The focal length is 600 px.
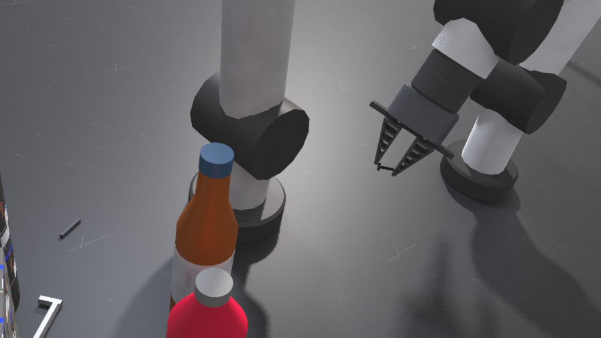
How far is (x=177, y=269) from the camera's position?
0.599 m

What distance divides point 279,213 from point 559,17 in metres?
0.465

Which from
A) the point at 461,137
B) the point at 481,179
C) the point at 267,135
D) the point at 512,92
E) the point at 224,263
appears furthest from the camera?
the point at 461,137

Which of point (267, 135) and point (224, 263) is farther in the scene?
point (267, 135)

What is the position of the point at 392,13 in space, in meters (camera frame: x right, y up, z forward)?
(0.217, 0.370, 1.423)

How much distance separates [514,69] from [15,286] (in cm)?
68.2

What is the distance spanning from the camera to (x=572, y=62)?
4.601ft

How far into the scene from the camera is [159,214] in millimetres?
779

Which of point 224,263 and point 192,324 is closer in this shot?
point 192,324

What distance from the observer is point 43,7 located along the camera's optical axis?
1134 millimetres

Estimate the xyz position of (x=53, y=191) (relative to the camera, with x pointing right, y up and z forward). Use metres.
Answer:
(-0.319, -0.029, 0.774)

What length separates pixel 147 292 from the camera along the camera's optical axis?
2.238 ft

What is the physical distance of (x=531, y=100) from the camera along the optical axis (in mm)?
815

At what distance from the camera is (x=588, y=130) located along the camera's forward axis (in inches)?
45.88

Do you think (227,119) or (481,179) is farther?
(481,179)

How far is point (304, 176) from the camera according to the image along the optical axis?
893 millimetres

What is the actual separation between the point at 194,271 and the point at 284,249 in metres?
0.205

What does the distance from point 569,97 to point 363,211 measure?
0.655 meters

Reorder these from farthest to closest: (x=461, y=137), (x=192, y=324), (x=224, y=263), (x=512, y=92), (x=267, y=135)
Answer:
(x=461, y=137) > (x=512, y=92) > (x=267, y=135) > (x=224, y=263) > (x=192, y=324)

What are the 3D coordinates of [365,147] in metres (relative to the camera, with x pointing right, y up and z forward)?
(0.107, 0.035, 0.980)

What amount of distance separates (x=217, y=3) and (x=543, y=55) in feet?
2.359

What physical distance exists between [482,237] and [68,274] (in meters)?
0.558

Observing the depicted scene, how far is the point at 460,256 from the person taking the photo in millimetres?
825
